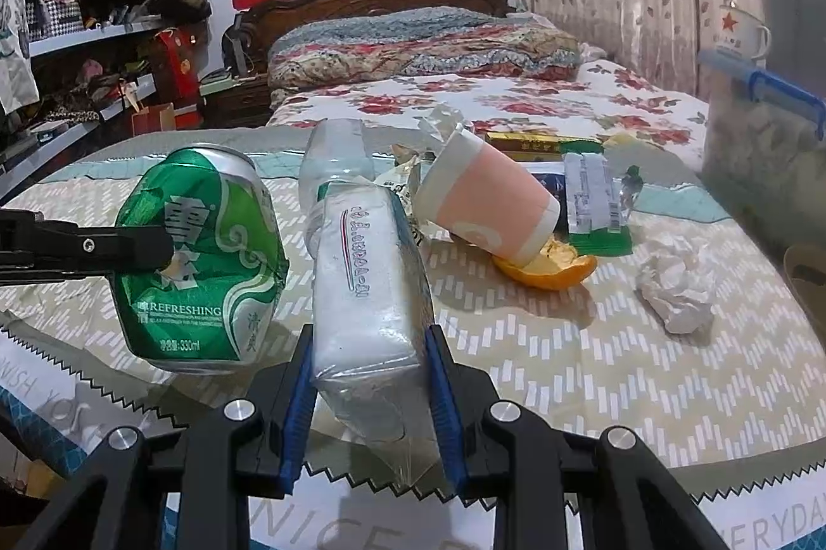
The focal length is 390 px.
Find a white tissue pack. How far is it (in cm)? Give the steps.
Position in the image: (372, 295)
Edge pixels: (313, 334), (424, 332)
Size in pixels = √((424 − 313)² + (334 − 332)²) = 111 px
Physical size ≈ 3.1 cm
Depth = focal length × physical size / size in pixels = 390 × 3.1 / 111 = 10.9 cm
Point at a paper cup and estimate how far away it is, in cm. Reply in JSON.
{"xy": [474, 192], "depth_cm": 22.1}
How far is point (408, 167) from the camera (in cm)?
29.3
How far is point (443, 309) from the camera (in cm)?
23.3
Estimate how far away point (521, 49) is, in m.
1.383
